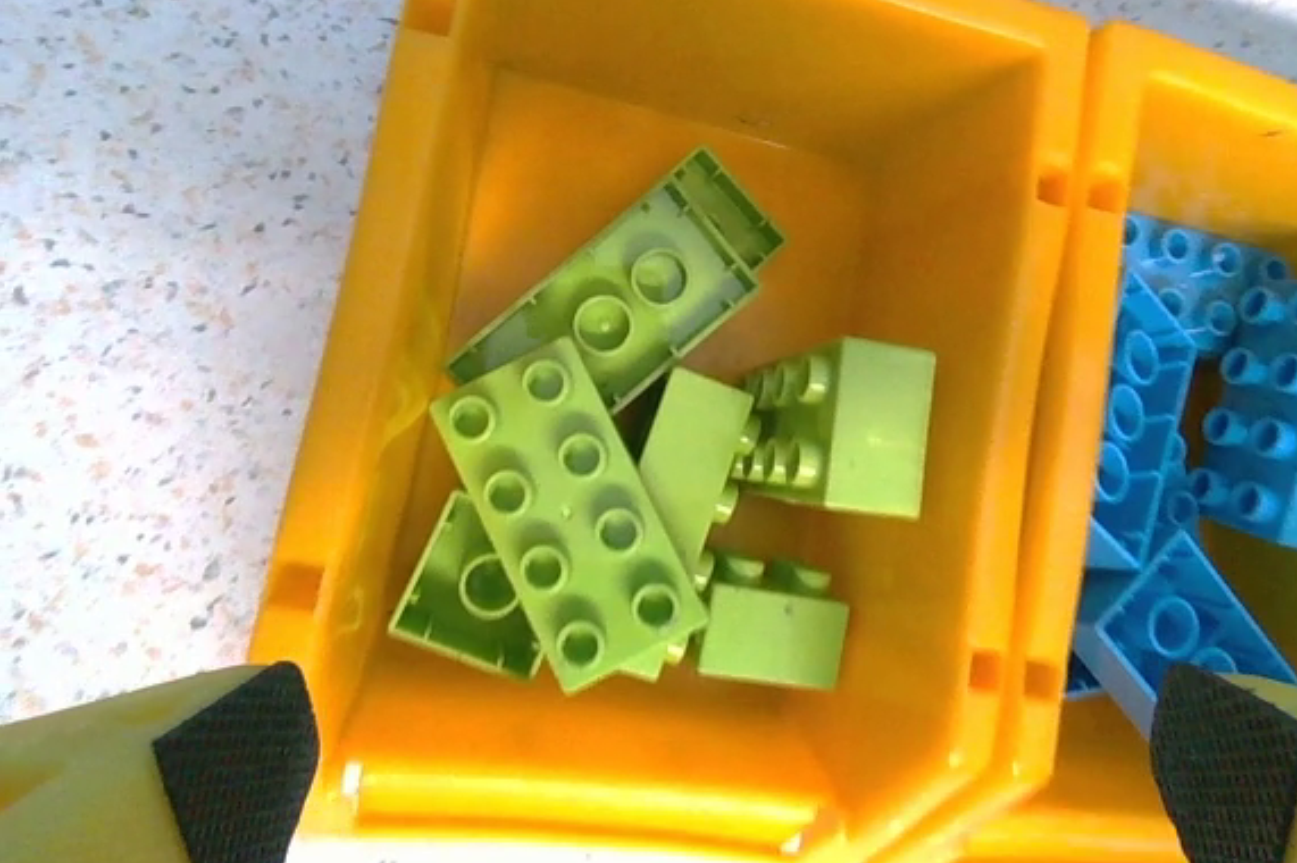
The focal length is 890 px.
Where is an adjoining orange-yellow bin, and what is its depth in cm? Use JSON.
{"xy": [609, 19], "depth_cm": 17.7}
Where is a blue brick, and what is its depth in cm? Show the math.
Location: (1180, 614)
Endpoints: (1113, 696), (1239, 603)
Span in pixels = sqrt((1239 - 1113)^2 + (696 - 603)^2) = 157 px
Physical span ≈ 3.5 cm
Depth = focal length * physical span / span in pixels = 890 * 3.5 / 157 = 19.8 cm
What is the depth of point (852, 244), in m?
0.232
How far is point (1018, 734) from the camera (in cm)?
15.2
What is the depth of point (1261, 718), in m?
0.076
